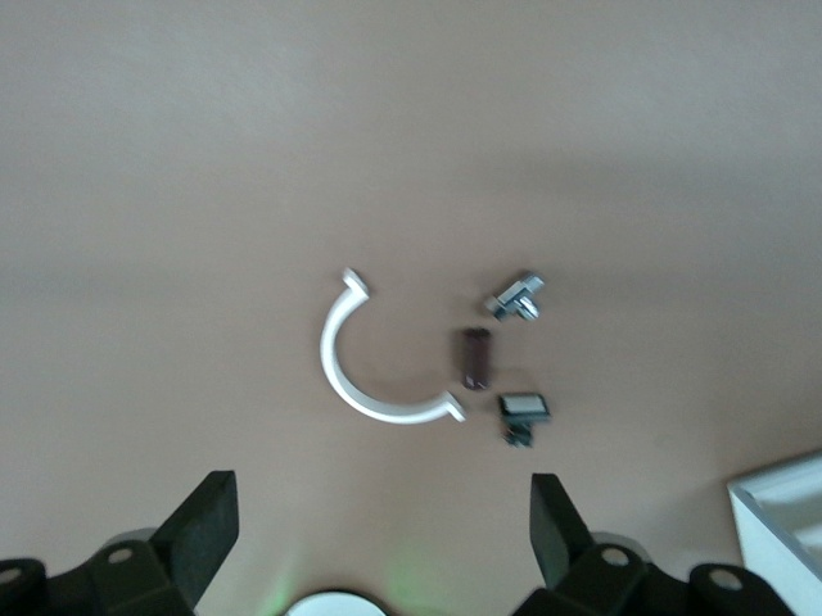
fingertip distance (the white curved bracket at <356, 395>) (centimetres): 38
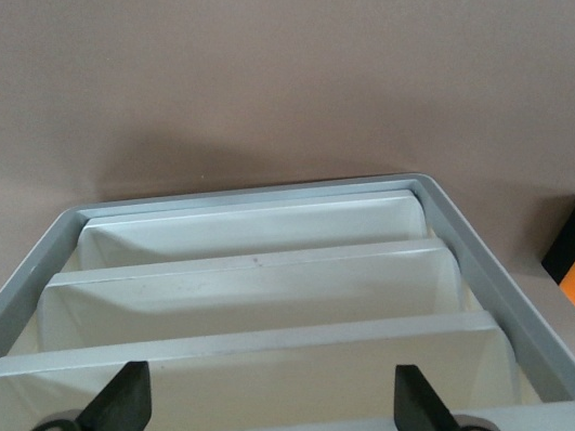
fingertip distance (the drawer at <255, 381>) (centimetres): 5
